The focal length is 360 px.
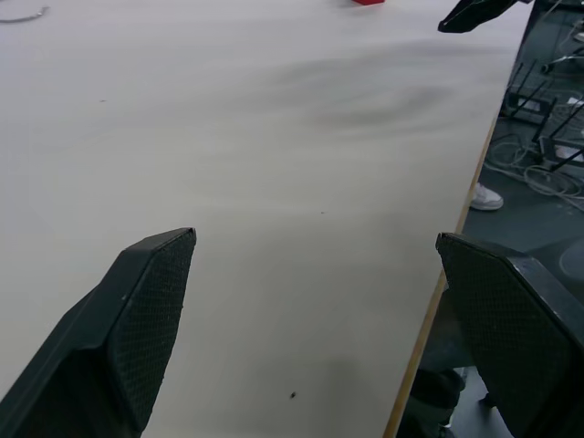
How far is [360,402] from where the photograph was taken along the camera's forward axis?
115 mm

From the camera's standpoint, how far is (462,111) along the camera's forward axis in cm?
24.6

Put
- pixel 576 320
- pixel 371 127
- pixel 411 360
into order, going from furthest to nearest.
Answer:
1. pixel 371 127
2. pixel 411 360
3. pixel 576 320

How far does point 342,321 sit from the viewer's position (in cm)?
13.5

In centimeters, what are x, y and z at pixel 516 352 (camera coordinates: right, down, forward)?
(4.4, 2.6, 6.9)

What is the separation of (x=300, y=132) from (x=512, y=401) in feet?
0.630

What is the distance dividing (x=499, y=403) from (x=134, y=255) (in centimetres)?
8.1

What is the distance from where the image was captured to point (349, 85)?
0.281m

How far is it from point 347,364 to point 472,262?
6.0 centimetres

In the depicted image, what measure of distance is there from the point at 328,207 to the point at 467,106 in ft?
0.484

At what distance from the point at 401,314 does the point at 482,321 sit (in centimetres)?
5.9

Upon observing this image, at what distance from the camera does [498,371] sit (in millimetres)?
73

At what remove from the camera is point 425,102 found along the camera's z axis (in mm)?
257

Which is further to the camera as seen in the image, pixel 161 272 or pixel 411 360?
pixel 411 360

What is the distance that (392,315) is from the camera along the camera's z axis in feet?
0.450

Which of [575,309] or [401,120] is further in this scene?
[401,120]

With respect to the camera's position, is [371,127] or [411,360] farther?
[371,127]

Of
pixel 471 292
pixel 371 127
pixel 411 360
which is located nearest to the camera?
pixel 471 292

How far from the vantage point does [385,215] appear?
17.5cm

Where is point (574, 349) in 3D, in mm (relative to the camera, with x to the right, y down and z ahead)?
(46, 21, 58)

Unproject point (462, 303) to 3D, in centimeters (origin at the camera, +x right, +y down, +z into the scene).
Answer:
(4.2, 2.1, 8.9)

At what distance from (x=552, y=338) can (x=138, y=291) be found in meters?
0.074

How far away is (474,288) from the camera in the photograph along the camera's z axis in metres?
0.084
